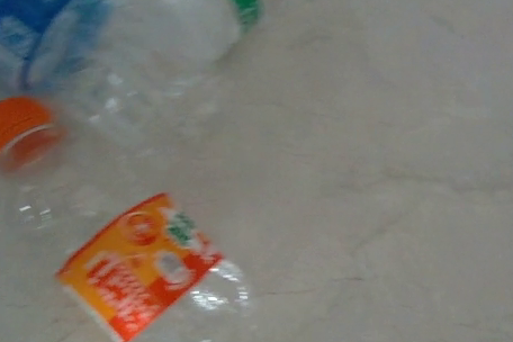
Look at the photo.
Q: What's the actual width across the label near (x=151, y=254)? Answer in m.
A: 0.056 m
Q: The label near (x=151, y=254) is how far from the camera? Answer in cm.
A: 17.7 cm
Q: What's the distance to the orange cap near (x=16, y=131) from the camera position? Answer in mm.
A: 183 mm
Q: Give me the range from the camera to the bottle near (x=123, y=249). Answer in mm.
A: 174 mm
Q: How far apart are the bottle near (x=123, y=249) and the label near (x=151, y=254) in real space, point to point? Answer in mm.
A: 11 mm
